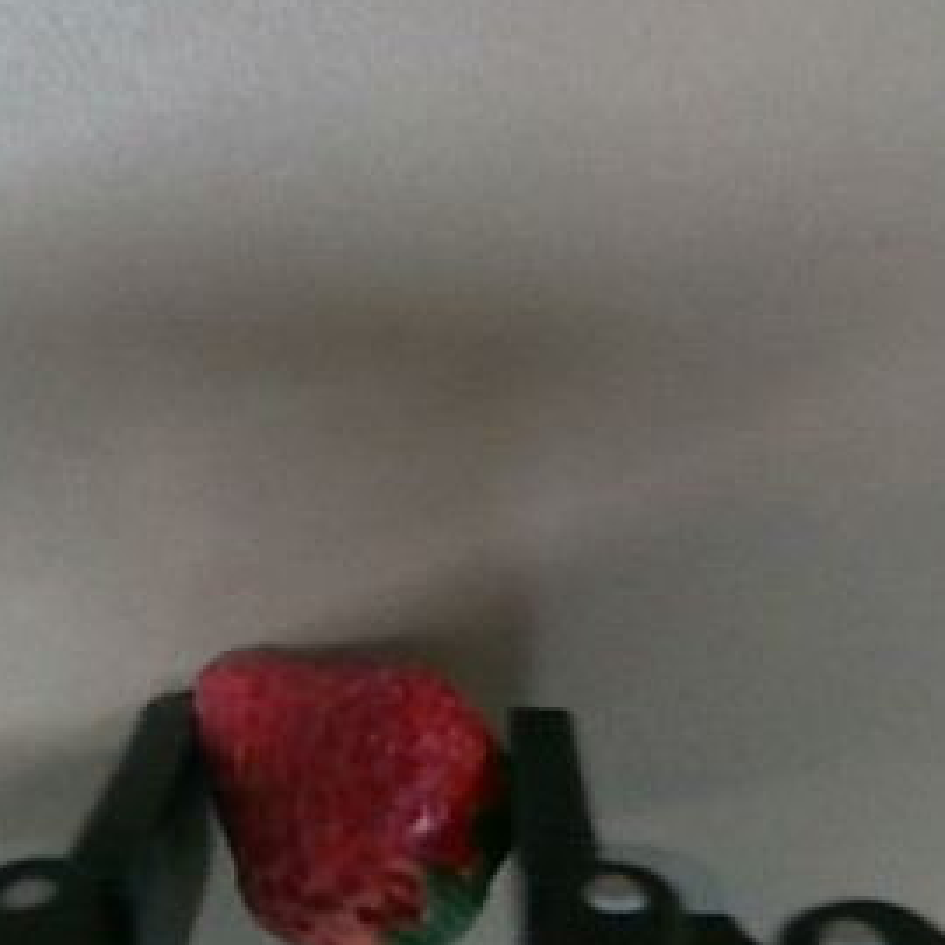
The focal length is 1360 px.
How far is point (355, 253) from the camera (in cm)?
14.8
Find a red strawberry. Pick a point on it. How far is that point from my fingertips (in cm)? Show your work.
Where the fingertips would meet: at (352, 787), depth ≈ 16.4 cm
Red strawberry: at (351, 768), depth ≈ 13.4 cm
Ahead = object depth - fingertip depth = 13.4 - 16.4 = -3.0 cm
Right of the fingertips ≈ 0.2 cm
Down from the fingertips ≈ -1.3 cm
Total distance = √(ahead² + right² + down²) = √((-3.0)² + 0.2² + (-1.3)²) = 3.3 cm
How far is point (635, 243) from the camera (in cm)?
15.2
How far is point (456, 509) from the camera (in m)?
0.154
